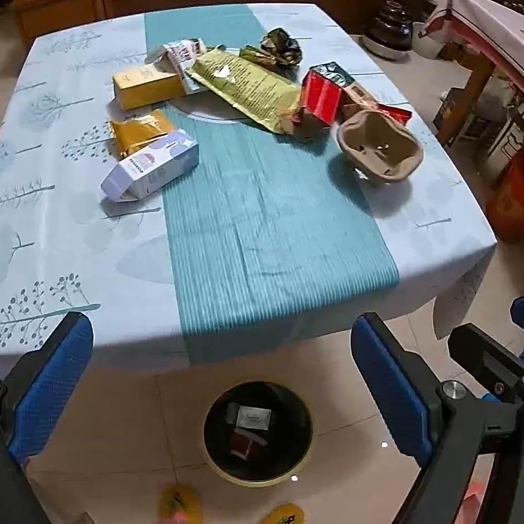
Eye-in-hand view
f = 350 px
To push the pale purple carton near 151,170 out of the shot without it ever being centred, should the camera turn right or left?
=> right
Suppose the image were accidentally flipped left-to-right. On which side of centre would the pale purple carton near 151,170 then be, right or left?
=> right
